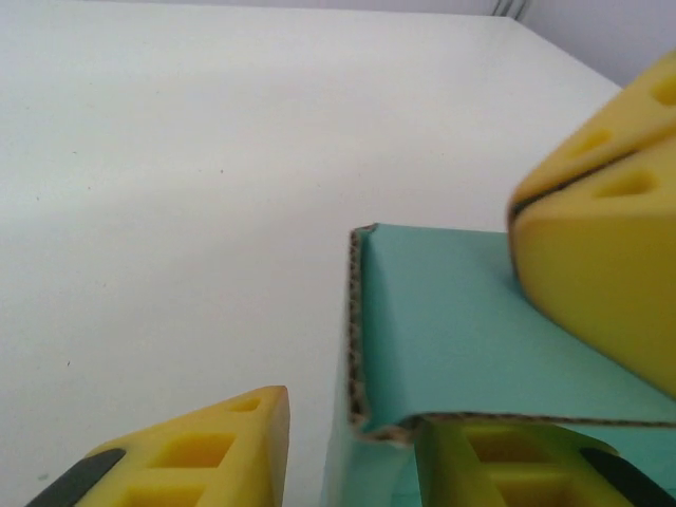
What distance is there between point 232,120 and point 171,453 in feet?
0.71

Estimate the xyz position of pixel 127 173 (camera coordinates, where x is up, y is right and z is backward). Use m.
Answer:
(0.038, -0.100, -0.198)

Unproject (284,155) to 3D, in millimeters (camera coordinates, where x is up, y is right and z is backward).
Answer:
(57, -29, -241)

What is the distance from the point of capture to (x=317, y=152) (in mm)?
251

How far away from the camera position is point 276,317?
16.9 cm

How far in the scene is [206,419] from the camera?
0.07 metres

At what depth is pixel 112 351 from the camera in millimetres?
142

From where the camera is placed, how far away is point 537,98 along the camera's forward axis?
1.355 feet

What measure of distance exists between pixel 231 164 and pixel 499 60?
0.38m

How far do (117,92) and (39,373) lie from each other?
0.17m

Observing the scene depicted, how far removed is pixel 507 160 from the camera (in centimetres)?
31.2

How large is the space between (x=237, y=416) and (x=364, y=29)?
0.43 meters

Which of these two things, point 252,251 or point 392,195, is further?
point 392,195

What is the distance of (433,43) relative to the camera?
1.453ft

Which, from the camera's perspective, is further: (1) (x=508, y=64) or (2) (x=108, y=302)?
(1) (x=508, y=64)

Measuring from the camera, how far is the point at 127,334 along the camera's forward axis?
0.484 feet

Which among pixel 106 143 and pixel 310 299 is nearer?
pixel 310 299
